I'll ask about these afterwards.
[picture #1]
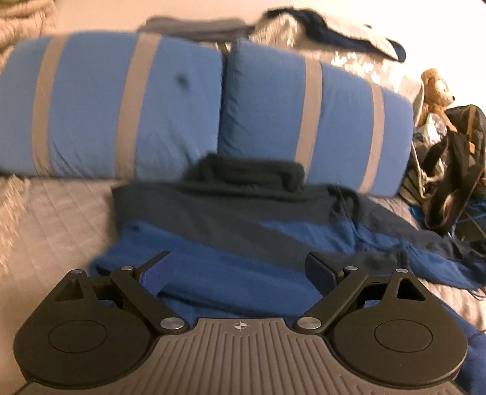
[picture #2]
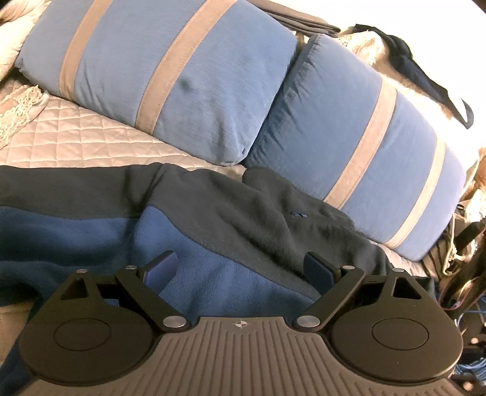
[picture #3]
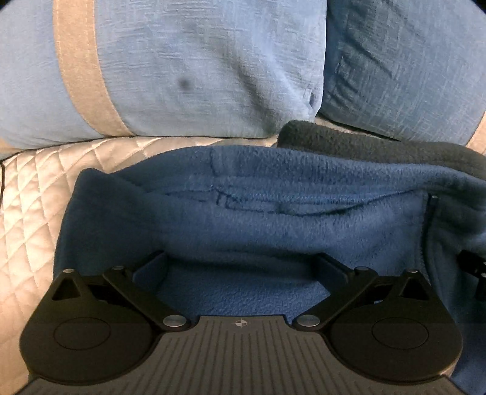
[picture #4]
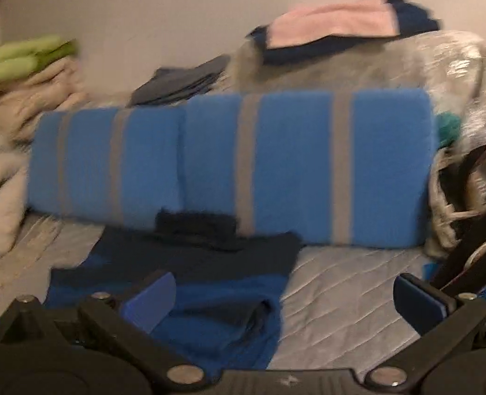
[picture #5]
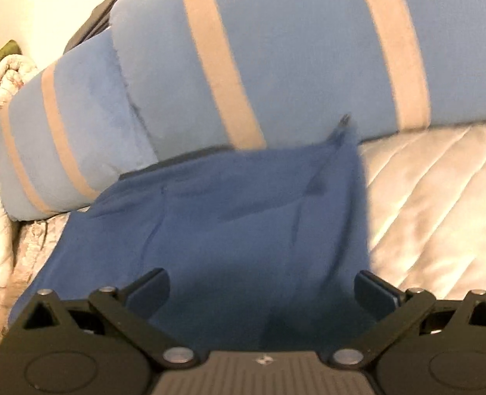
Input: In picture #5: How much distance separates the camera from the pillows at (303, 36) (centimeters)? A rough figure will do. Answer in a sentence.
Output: The estimated depth of the pillows at (303, 36) from the camera is 27 centimetres.
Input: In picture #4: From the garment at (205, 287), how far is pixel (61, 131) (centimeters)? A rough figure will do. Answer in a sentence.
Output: A string stretched from the garment at (205, 287) to pixel (61, 131) would measure 66 centimetres.
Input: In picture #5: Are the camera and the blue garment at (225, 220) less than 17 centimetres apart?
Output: no
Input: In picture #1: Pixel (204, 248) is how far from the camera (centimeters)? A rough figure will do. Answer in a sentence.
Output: From the lens, pixel (204, 248) is about 27 centimetres away.
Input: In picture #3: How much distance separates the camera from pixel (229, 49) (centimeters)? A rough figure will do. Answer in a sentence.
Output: The range from the camera to pixel (229, 49) is 11 centimetres.
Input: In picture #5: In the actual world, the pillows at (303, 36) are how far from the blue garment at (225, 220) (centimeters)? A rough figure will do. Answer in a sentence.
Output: The segment joining the pillows at (303, 36) and the blue garment at (225, 220) has a length of 21 centimetres.
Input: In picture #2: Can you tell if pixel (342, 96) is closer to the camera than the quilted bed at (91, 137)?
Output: no
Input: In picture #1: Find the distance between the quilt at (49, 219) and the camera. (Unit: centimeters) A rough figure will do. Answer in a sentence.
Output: The camera sees the quilt at (49, 219) at a depth of 28 centimetres.
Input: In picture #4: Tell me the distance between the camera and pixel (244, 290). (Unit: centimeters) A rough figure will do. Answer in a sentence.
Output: The depth of pixel (244, 290) is 56 centimetres.
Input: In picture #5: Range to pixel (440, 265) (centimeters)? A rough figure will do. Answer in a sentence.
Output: The depth at pixel (440, 265) is 19 centimetres.
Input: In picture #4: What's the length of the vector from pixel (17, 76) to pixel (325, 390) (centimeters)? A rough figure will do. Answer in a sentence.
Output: The straight-line distance between pixel (17, 76) and pixel (325, 390) is 121 centimetres.
